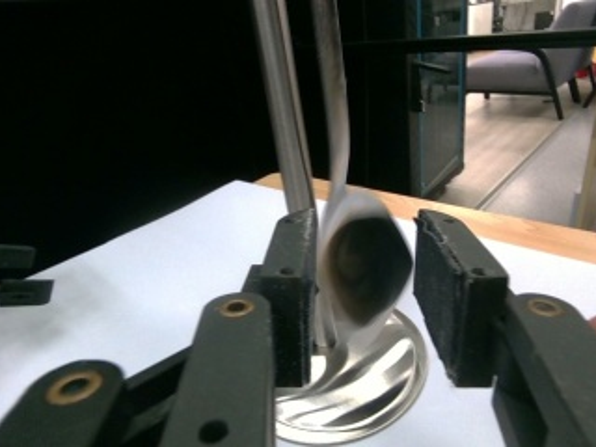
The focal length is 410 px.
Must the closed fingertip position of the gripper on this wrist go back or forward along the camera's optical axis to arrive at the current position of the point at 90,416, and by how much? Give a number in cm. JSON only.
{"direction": "back", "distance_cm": 5.8}

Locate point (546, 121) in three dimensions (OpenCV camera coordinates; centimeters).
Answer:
(183.3, -75.0, 281.8)

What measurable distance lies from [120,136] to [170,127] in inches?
5.39

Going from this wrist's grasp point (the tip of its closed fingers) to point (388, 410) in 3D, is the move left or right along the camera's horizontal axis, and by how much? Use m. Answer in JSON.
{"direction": "right", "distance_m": 0.042}

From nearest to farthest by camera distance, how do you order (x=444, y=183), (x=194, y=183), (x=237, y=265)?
1. (x=237, y=265)
2. (x=194, y=183)
3. (x=444, y=183)

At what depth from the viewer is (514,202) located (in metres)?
1.83

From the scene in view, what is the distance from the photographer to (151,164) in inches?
41.86

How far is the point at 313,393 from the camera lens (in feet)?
0.95

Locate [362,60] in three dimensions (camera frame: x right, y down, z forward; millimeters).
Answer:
(223, -561, 1375)

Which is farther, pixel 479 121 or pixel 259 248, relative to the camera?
pixel 479 121

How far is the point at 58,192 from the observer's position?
0.91 metres

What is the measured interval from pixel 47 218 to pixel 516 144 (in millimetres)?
2578

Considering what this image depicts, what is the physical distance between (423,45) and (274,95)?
44.67 inches

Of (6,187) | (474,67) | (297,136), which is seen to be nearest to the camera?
(297,136)

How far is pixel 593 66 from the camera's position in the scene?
3.10m

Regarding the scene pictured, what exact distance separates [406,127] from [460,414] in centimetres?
144.1

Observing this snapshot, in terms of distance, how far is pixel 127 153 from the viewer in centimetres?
101.1

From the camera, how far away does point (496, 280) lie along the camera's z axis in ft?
0.23

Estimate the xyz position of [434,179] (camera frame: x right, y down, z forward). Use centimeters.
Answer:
(68.1, -21.8, 195.7)

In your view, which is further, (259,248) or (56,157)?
(56,157)

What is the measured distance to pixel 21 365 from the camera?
0.38m

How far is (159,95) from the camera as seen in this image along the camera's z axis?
41.15 inches

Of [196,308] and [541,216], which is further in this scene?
[541,216]

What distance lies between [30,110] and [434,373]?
2.955 ft

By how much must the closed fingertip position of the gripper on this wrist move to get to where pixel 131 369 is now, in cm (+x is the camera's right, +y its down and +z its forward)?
(-15.6, 11.4, 23.6)

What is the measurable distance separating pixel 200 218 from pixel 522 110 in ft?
11.16

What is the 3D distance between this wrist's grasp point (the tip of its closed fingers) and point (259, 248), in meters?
0.38
